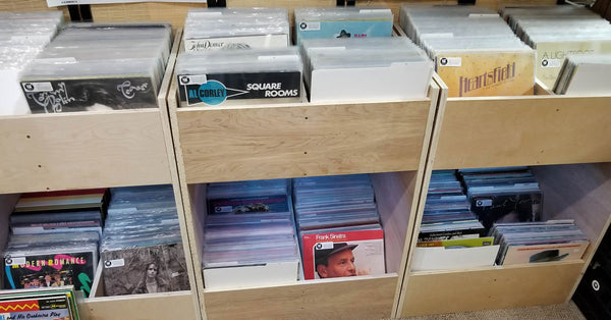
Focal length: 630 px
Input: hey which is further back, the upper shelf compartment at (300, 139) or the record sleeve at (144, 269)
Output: the record sleeve
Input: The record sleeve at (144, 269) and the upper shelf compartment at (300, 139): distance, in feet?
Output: 3 ft
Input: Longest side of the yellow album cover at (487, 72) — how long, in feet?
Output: 1 ft
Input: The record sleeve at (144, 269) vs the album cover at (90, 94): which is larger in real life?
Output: the album cover
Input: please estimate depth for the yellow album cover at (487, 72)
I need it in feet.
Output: 6 ft
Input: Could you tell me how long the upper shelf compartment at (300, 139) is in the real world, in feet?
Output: 2 ft
